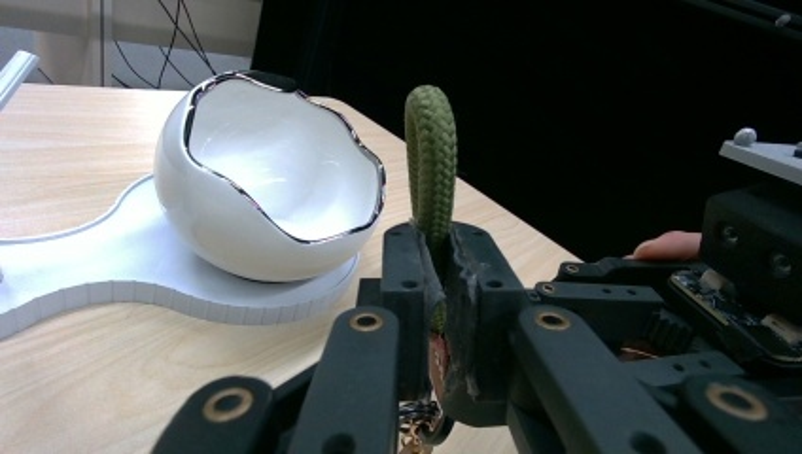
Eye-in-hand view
Question: How much is the width of the bowl?
(A) 40 millimetres (B) 23 millimetres (C) 123 millimetres (D) 70 millimetres
Answer: C

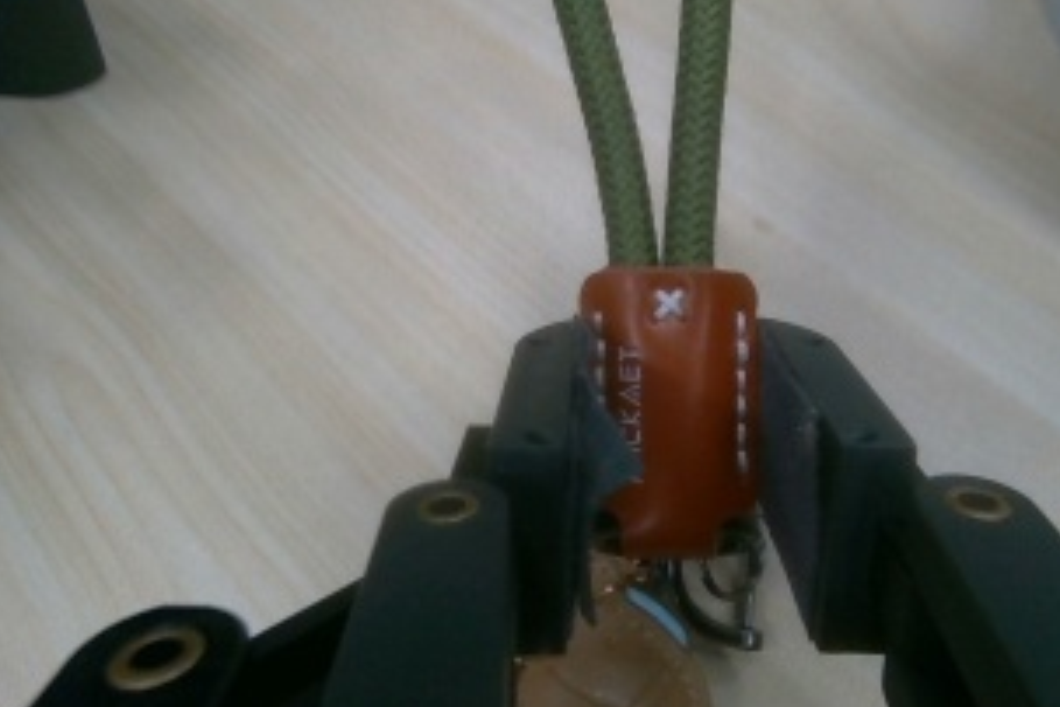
Question: How much is the width of the orange tag?
(A) 28 millimetres (B) 17 millimetres
Answer: B

